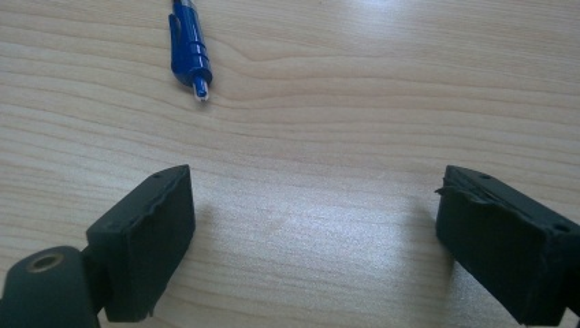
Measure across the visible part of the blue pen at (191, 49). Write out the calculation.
True size ~ 1.5 cm
Edges: (171, 55), (204, 46)
Size in pixels = sqrt((204 - 171)**2 + (55 - 46)**2) = 34 px
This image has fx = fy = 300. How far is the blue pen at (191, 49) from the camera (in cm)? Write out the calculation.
Distance = focal length * true size / size in pixels = 300 * 1.5 / 34 = 13.2 cm
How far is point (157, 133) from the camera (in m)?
0.120
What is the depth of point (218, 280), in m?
0.094
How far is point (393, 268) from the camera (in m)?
0.096
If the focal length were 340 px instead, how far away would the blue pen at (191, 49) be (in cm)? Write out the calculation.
Distance = focal length * true size / size in pixels = 340 * 1.5 / 34 = 15.0 cm
